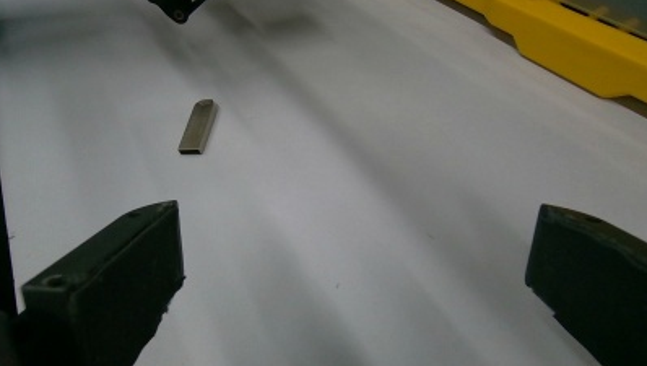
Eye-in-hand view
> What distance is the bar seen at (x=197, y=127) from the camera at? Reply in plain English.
Its depth is about 0.194 m.
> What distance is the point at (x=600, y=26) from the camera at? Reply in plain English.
Its depth is about 0.169 m.
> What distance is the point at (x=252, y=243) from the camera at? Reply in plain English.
Its depth is about 0.154 m.
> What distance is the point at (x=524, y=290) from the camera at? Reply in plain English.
Its depth is about 0.130 m.
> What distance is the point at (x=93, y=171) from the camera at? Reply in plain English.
Its depth is about 0.189 m.
